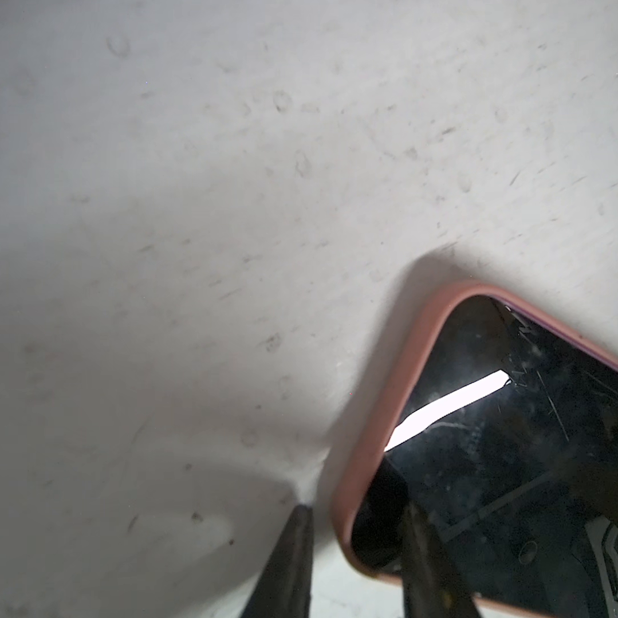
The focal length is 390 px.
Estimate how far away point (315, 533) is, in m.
0.099
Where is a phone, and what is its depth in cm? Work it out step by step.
Position in the image: (587, 498)
Opposite edges: (494, 606), (613, 357)
Span in the image = √((613 - 494)² + (606 - 357)²) = 276 px
Actual span ≈ 7.3 cm
Distance from the camera = focal length · actual span / span in the image = 390 · 7.3 / 276 = 10.3 cm
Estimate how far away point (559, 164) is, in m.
0.106
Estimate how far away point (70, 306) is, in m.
0.074
